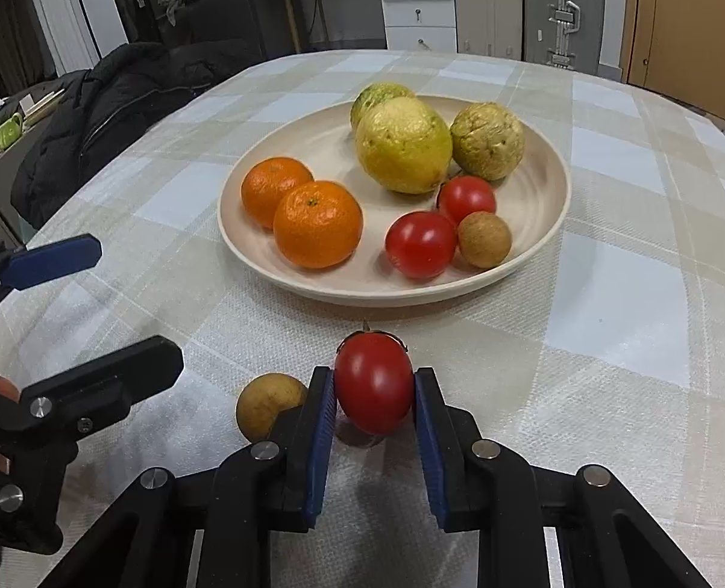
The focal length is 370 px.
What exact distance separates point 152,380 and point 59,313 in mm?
180

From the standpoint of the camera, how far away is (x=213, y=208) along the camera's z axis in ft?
0.790

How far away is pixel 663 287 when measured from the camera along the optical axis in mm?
146

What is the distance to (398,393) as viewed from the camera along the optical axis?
0.369 feet

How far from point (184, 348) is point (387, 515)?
123 millimetres

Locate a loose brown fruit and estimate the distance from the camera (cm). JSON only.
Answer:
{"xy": [267, 404], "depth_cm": 11.6}

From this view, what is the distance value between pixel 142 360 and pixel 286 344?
0.231 feet

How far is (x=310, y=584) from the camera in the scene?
3.78 inches

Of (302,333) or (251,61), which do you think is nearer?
(302,333)

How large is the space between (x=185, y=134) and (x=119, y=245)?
0.184 metres

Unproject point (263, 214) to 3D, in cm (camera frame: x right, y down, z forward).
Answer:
(-5.3, -4.2, 19.0)

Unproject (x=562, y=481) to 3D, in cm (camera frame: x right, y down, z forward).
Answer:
(4.6, 4.4, 6.9)

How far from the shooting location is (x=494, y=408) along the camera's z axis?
129 millimetres

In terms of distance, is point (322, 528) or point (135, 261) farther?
point (135, 261)

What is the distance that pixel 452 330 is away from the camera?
153 mm

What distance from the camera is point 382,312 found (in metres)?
0.164

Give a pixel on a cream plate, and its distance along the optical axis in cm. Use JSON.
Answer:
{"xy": [542, 164], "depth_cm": 19.3}

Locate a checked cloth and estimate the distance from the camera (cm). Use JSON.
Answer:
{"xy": [626, 331], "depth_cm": 13.6}

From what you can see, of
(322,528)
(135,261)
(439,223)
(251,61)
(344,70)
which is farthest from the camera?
(251,61)

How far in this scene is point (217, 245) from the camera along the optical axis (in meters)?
0.213
